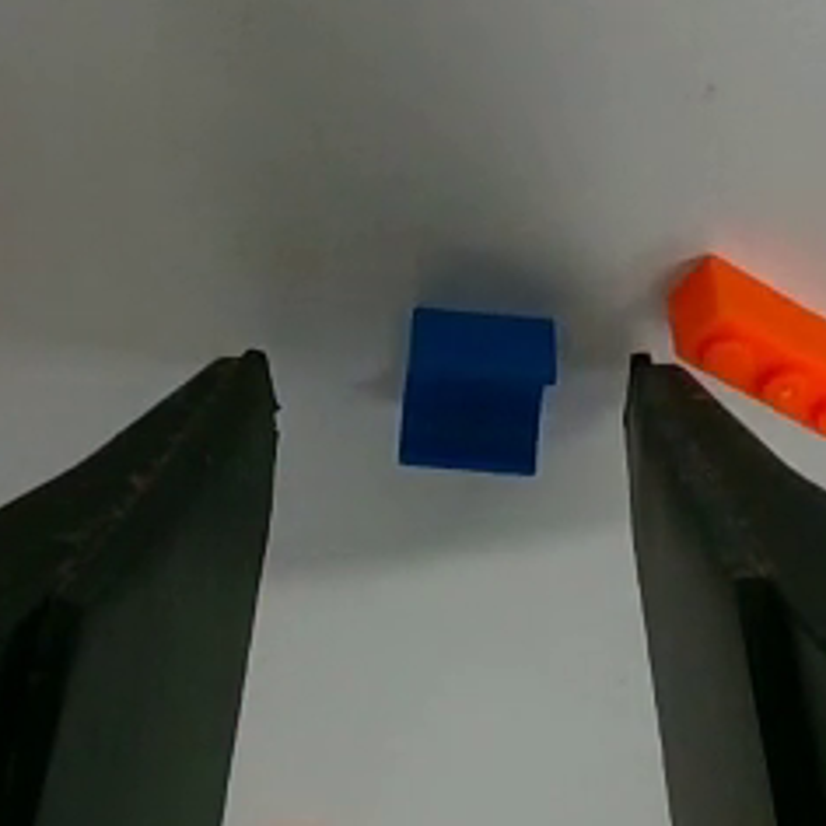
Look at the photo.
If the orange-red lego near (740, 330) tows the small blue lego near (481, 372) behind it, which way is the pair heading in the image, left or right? right
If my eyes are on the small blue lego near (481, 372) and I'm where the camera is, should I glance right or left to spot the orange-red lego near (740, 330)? right
